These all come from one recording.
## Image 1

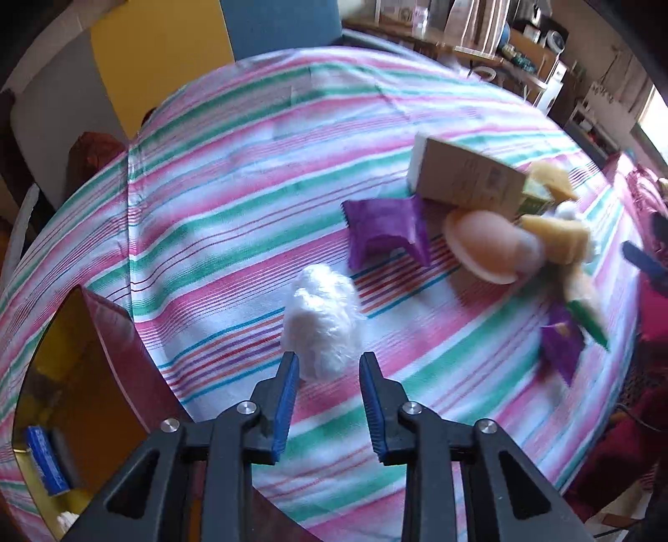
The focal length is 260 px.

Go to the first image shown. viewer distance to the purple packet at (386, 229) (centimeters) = 16
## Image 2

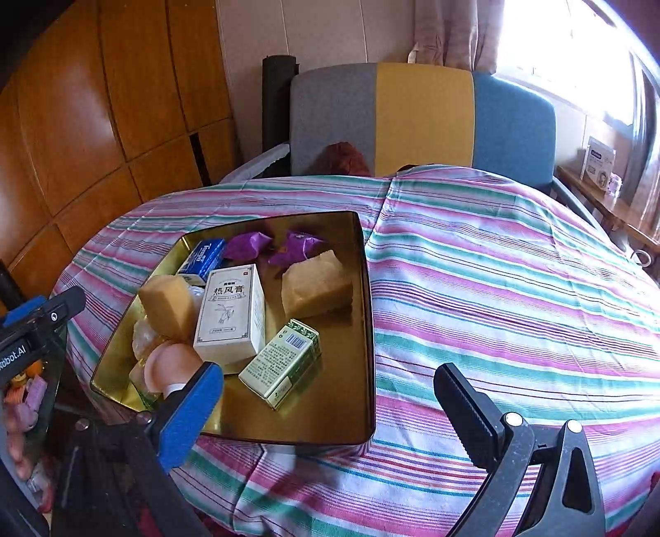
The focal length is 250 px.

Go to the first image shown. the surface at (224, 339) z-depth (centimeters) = 15
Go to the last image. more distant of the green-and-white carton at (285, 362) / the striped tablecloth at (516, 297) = striped tablecloth
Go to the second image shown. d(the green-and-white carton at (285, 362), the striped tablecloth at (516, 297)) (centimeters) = 29
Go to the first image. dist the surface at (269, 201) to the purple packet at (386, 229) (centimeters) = 10
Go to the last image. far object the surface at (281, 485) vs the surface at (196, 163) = surface at (196, 163)
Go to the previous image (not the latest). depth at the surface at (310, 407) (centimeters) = 14
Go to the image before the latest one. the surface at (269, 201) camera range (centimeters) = 20
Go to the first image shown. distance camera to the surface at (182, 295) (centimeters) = 17
